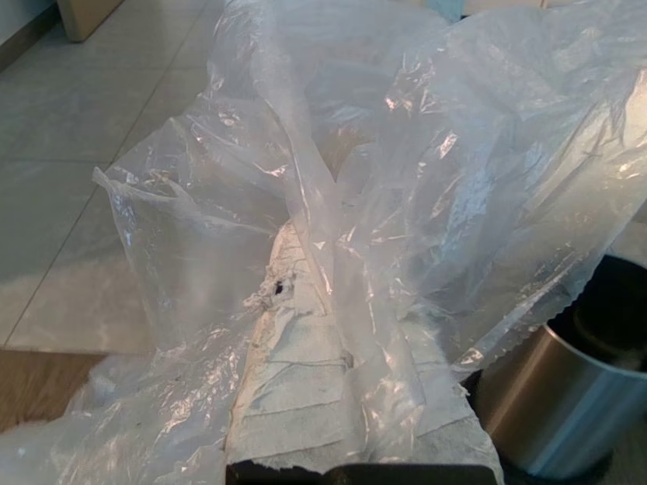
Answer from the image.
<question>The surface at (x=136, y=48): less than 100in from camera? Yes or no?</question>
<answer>yes</answer>
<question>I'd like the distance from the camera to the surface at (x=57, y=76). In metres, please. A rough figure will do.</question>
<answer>It's 1.70m away.</answer>
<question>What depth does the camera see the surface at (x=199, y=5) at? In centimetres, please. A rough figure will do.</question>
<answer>About 228cm.</answer>
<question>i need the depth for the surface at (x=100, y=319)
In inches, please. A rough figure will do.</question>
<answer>36in or so.</answer>
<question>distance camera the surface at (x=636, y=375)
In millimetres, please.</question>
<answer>567mm from the camera.</answer>
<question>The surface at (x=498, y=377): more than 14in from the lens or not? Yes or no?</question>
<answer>yes</answer>
